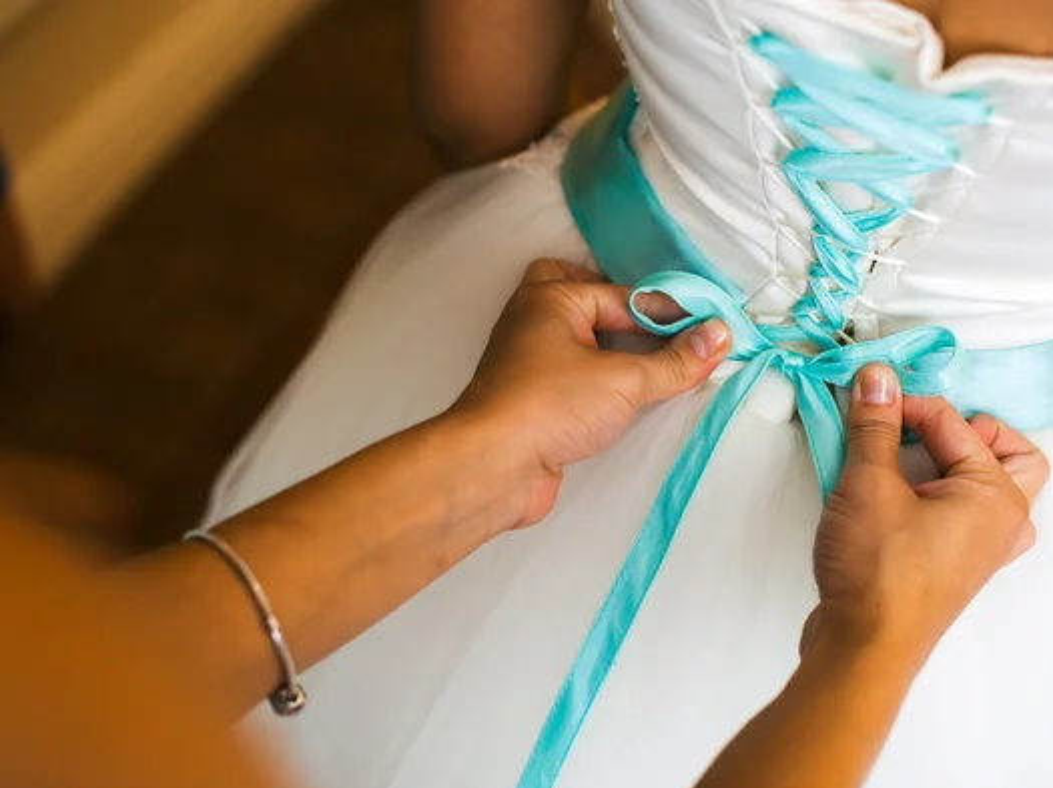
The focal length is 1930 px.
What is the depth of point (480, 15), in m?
0.847
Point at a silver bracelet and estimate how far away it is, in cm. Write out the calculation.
Location: (269, 626)
Opposite edges: (213, 534), (301, 708)
Size in the image = √((301 − 213)² + (708 − 534)²) = 195 px
Actual size ≈ 6.9 cm
Distance = focal length × actual size / size in the image = 1930 × 6.9 / 195 = 68.3 cm
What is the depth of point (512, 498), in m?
0.750
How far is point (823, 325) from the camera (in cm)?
76.7
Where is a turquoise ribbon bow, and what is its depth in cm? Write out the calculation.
Location: (805, 369)
Opposite edges: (632, 313), (949, 385)
Size in the image = √((949 − 632)² + (385 − 313)²) = 325 px
Actual size ≈ 12.8 cm
Distance = focal length × actual size / size in the image = 1930 × 12.8 / 325 = 76.0 cm
